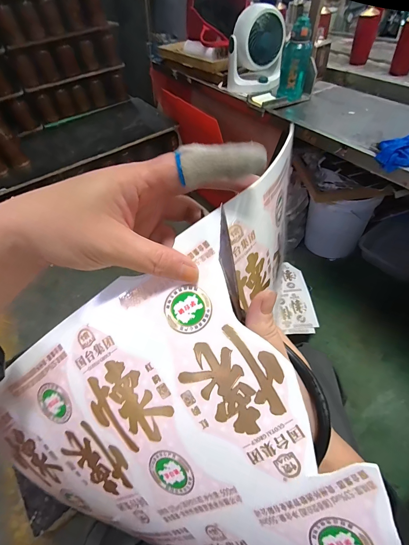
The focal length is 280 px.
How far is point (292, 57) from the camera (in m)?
0.978
